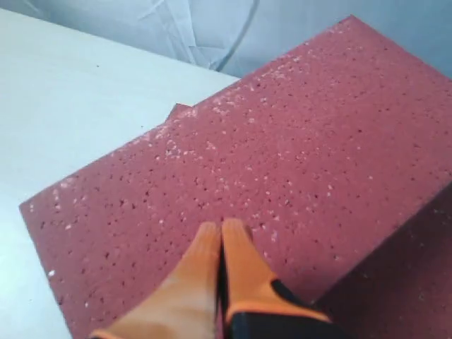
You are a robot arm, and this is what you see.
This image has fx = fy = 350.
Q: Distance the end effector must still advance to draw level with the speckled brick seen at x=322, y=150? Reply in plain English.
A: Only counting the approach direction, the speckled brick seen at x=322, y=150 is forward of the fingertip plane by 0.067 metres.
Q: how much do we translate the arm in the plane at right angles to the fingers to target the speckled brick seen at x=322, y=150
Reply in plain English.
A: Along its own axes, the gripper should go toward the speckled brick seen at x=322, y=150 by 0.051 metres to the right and 0.012 metres up.
